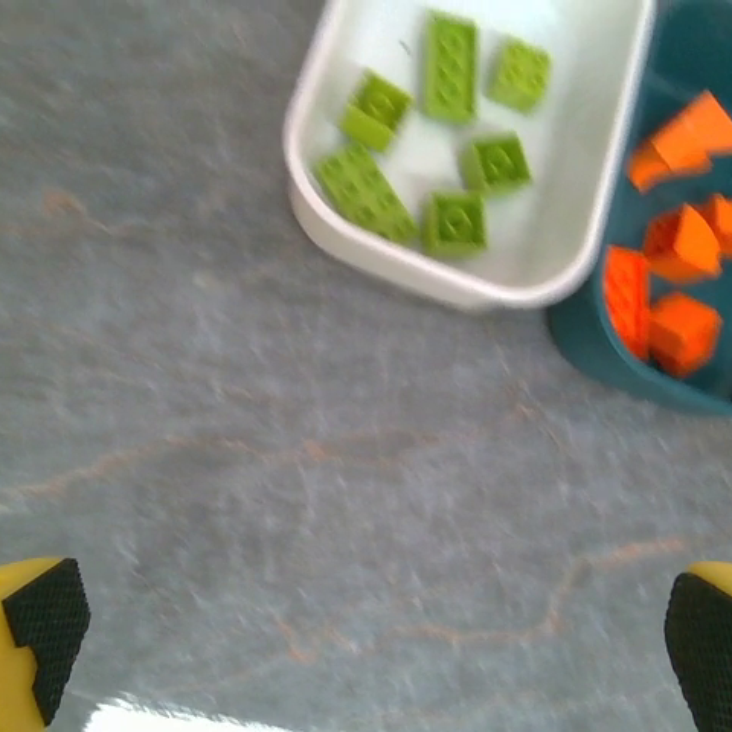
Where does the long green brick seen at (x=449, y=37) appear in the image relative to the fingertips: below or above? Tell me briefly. The long green brick seen at (x=449, y=37) appears above the fingertips in the image.
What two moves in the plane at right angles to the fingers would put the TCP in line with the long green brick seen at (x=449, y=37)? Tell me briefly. 0.041 m right and 0.094 m up, roughly.
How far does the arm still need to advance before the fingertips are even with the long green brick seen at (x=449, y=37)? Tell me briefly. Close to 0.335 m.
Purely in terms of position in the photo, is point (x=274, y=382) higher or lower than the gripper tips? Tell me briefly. In the photo, point (x=274, y=382) appears higher than the gripper tips.
